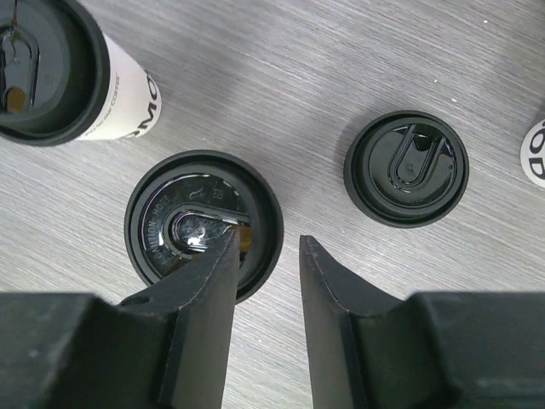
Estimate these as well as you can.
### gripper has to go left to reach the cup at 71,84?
Yes

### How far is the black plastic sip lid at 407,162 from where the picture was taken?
Around 0.241 m

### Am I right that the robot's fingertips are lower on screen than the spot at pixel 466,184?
Yes

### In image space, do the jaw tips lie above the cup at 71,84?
No

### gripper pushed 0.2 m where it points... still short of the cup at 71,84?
No

